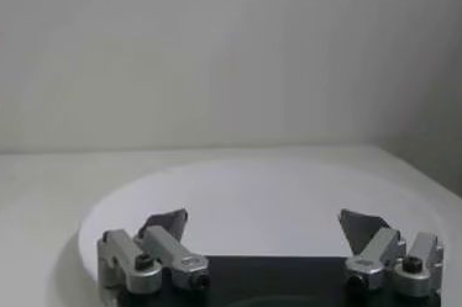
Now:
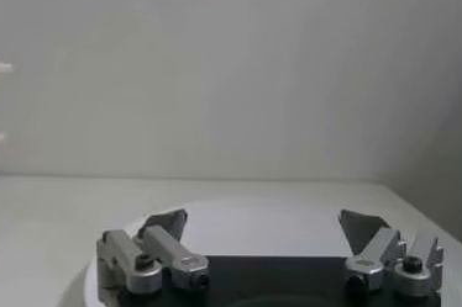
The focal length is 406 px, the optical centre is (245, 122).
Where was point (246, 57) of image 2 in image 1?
[233, 23]
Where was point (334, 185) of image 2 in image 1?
[327, 147]
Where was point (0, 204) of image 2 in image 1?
[1, 178]
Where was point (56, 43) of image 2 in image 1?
[44, 20]
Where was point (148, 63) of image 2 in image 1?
[137, 35]
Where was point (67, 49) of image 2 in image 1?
[56, 26]
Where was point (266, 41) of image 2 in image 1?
[252, 6]
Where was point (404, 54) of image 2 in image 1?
[391, 13]
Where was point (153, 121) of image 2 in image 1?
[146, 92]
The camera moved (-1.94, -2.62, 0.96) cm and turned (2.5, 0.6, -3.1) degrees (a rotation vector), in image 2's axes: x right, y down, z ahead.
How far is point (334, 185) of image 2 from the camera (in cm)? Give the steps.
In image 1: (327, 147)
Lens distortion: small
With the camera's turn undone = (327, 147) rotated by (-2.5, -0.6, 3.1) degrees = (321, 169)
Parallax in y = 169 - 185 = -16 px
Pixels from centre = 169 - 122 = 47 px
Depth = (focal length * move down - pixels from centre * move ahead) / parallax = (406 * (-2.62) - 47 * 0.96) / (-16) = (-1063.72 - 45.12) / (-16) = -1108.84 / (-16) = 69.3 cm
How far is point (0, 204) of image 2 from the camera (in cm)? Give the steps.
In image 1: (1, 178)
Lens distortion: small
With the camera's turn undone = (1, 178) rotated by (-2.5, -0.6, 3.1) degrees = (-10, 183)
Parallax in y = 183 - 204 = -21 px
Pixels from centre = 183 - 122 = 61 px
Depth = (focal length * move down - pixels from centre * move ahead) / parallax = (406 * (-2.62) - 61 * 0.96) / (-21) = (-1063.72 - 58.56) / (-21) = -1122.28 / (-21) = 53.4 cm
